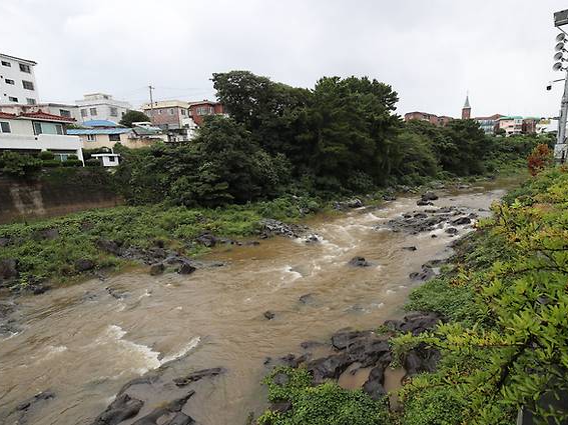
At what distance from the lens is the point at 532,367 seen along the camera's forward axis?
2.05 meters

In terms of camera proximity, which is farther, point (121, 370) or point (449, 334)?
point (121, 370)

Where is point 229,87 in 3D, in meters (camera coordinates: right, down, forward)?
(-4.31, -10.08, 27.53)

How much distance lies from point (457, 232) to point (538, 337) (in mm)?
17837

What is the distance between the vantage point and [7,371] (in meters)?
8.92

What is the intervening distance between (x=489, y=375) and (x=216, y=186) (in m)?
21.6

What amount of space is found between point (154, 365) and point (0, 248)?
1260 cm

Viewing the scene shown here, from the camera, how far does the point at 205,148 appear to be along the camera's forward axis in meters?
24.3

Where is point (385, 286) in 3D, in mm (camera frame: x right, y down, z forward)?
(3600, 2625, 11867)

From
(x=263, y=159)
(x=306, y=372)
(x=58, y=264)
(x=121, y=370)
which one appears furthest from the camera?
(x=263, y=159)

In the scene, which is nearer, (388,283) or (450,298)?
(450,298)

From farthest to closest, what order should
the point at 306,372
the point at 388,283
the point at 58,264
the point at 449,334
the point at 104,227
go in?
the point at 104,227 > the point at 58,264 > the point at 388,283 > the point at 306,372 > the point at 449,334

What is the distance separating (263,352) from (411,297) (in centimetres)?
471

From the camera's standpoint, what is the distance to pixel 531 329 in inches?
69.2

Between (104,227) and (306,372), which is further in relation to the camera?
(104,227)

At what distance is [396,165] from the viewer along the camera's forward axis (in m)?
37.2

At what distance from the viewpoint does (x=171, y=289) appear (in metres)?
13.1

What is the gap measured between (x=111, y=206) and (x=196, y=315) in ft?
54.8

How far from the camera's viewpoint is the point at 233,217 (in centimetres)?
2161

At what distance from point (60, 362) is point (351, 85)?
131 feet

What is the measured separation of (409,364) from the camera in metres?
6.70

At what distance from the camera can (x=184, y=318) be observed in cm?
1083

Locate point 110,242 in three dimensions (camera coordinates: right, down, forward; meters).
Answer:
(-8.55, 1.48, 17.26)
